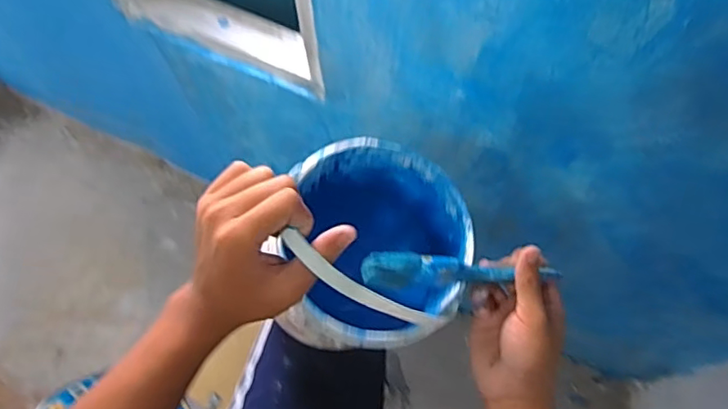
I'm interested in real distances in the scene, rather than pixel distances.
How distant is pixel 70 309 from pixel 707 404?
5.076 ft

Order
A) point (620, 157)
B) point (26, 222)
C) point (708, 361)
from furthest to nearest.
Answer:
1. point (26, 222)
2. point (708, 361)
3. point (620, 157)

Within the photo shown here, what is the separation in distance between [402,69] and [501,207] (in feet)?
1.069

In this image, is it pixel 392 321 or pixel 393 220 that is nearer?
pixel 392 321

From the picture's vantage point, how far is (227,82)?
1002 mm

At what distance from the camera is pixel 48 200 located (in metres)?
1.697

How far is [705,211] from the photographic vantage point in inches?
28.12

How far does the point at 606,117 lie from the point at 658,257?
346 millimetres

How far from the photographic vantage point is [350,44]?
74.4 cm

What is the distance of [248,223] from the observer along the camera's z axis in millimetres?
363

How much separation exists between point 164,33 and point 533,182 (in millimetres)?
695

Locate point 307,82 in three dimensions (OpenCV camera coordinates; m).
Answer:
(-0.095, -0.206, 0.928)

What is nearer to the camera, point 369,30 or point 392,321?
point 392,321

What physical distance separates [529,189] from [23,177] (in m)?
1.612

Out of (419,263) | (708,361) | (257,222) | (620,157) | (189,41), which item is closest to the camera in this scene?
(257,222)

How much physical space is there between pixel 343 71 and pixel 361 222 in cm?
28.6

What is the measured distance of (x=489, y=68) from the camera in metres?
0.657

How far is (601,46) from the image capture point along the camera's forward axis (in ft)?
1.845

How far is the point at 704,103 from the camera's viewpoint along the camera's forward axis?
0.560 meters

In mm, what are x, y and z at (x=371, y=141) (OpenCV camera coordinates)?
(7, -58, 511)

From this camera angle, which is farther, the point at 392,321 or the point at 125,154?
the point at 125,154

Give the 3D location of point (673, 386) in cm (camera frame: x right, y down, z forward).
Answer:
(67.6, 39.7, 120.2)

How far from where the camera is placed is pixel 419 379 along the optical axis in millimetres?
1397
